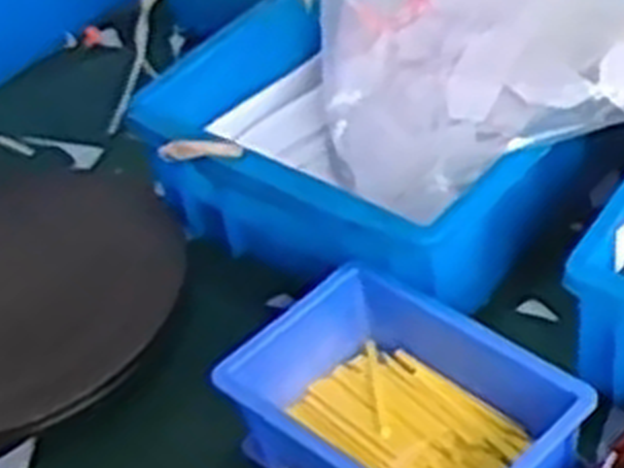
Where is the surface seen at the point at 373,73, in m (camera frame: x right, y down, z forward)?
(0.034, -0.086, 0.689)

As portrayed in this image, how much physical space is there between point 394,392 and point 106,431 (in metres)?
0.144

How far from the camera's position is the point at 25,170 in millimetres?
785

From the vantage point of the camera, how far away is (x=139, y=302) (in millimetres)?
640

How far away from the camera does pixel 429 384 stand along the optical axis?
0.585 m

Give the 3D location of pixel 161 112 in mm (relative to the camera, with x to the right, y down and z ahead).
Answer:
(-77, -63, 686)

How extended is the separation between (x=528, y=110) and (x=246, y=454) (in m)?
0.216

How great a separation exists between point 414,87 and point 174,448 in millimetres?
221

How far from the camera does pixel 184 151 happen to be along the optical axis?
0.630m

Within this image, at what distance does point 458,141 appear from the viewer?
62.7 cm

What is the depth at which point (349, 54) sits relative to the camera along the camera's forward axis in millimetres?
710

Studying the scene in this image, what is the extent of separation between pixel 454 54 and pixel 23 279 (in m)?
0.257

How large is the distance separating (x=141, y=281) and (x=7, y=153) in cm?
18.8

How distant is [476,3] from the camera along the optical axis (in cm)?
69.1

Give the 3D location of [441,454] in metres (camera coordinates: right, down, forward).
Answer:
(0.057, 0.098, 0.554)

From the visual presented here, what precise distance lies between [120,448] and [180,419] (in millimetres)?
31

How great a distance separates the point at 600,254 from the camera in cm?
53.7

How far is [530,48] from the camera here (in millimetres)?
660
